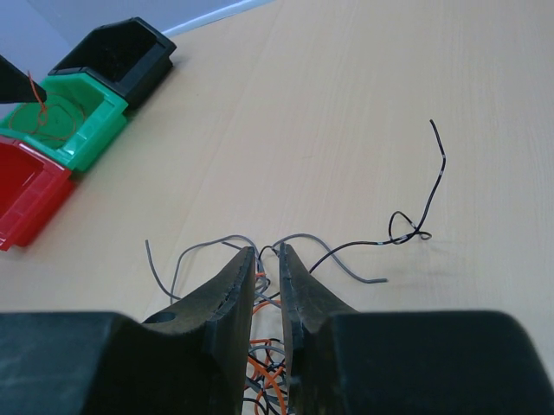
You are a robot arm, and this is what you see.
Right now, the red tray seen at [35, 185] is 403 millimetres from the gripper tips.
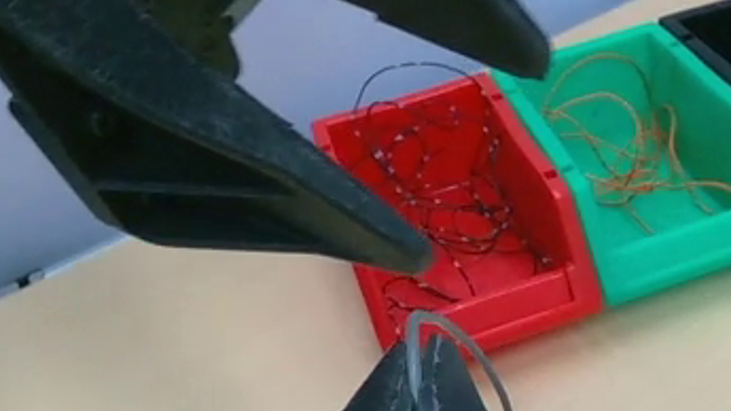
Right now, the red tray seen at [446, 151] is 414 millimetres from the gripper tips.
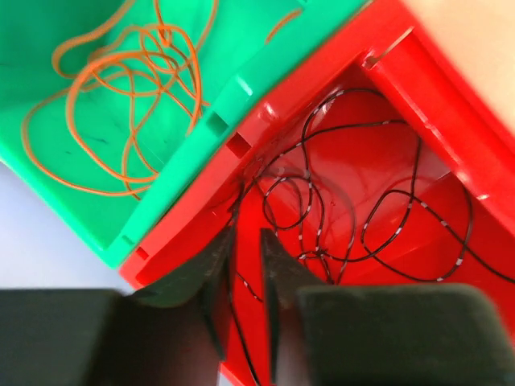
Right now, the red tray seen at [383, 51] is 92 millimetres from the gripper tips.
